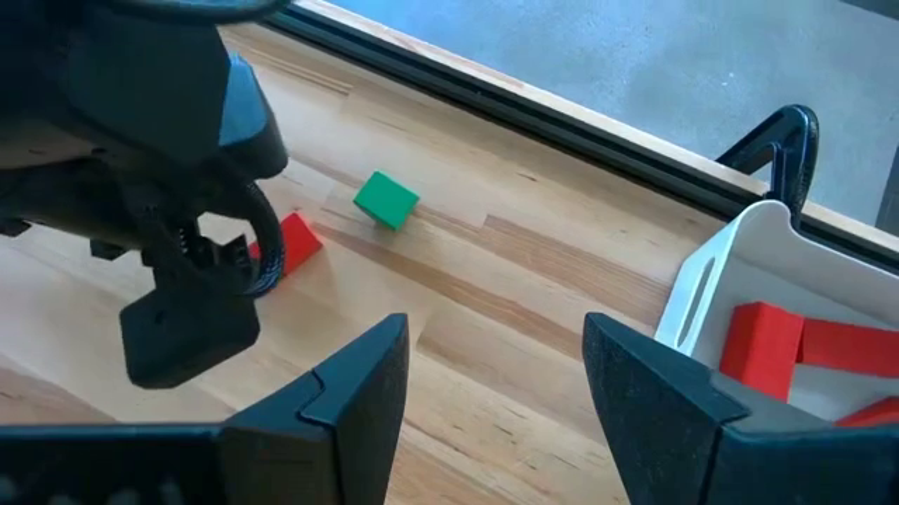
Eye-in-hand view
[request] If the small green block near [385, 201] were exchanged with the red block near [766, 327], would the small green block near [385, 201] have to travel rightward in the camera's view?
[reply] Yes
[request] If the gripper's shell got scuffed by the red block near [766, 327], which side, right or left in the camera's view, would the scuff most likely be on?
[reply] Right
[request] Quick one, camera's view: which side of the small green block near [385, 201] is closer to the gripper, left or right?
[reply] Right
